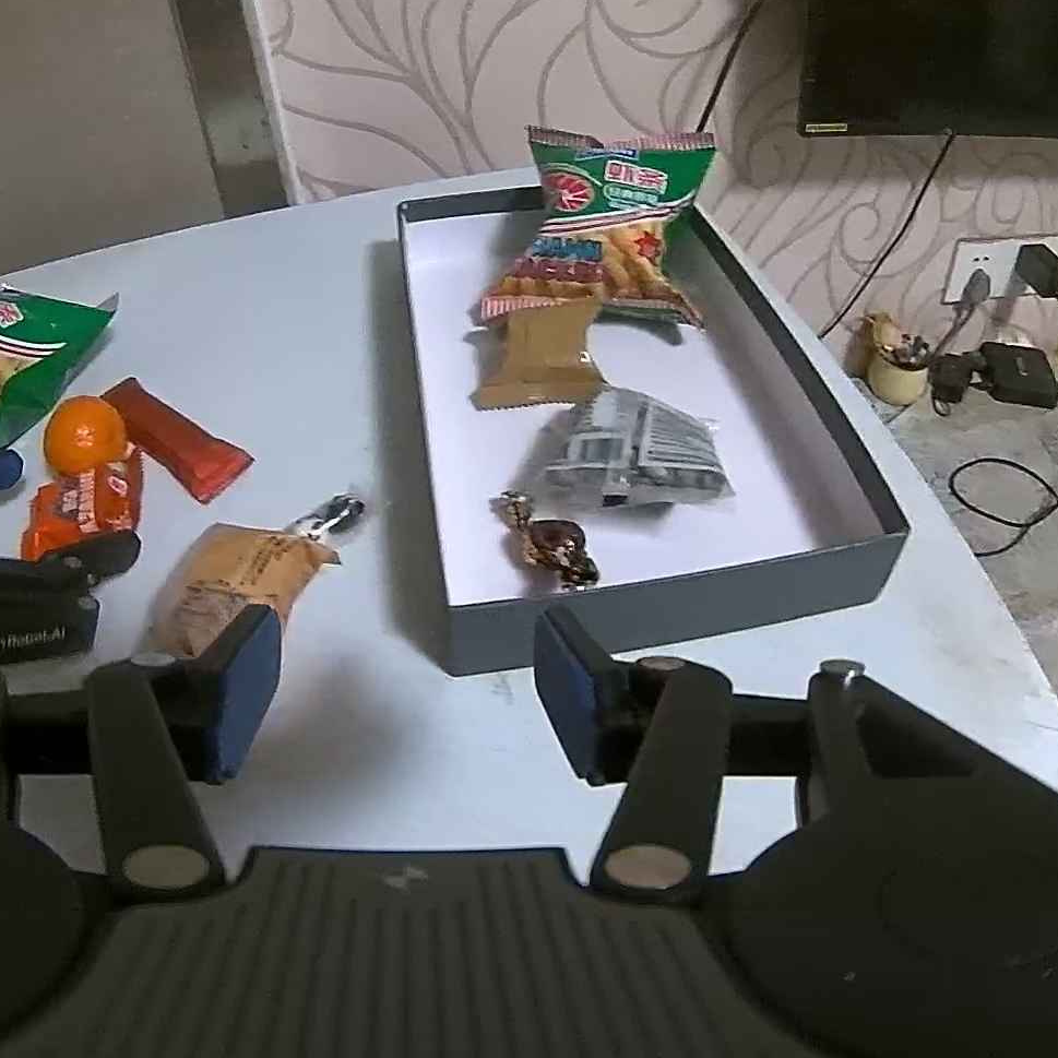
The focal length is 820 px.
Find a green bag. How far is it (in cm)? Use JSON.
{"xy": [614, 230], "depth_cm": 39.0}
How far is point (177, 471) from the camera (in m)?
0.38
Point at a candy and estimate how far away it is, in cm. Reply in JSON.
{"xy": [554, 542], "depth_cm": 30.0}
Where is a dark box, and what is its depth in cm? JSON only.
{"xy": [837, 553], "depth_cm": 25.7}
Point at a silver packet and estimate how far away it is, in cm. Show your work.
Location: (636, 443)
Opposite edges: (571, 429), (722, 496)
Size in the image = √((722 - 571)² + (496 - 429)²) = 165 px
Real size ≈ 6.5 cm
Distance = focal length × real size / size in the image = 820 × 6.5 / 165 = 32.3 cm
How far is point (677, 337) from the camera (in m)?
0.41
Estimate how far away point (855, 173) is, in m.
0.72
